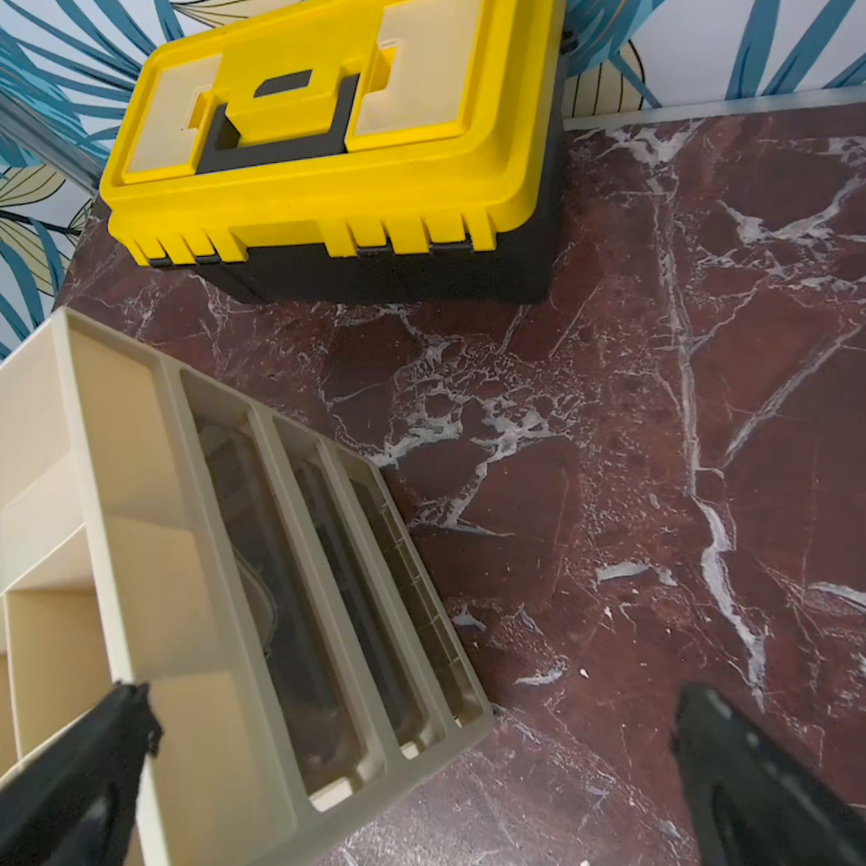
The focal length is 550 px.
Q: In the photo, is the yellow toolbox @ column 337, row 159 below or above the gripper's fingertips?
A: above
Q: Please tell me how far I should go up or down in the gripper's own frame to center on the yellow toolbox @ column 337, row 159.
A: 61 mm up
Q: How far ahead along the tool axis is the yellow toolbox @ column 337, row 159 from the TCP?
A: ~299 mm
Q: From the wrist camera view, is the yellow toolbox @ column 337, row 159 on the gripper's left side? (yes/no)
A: yes
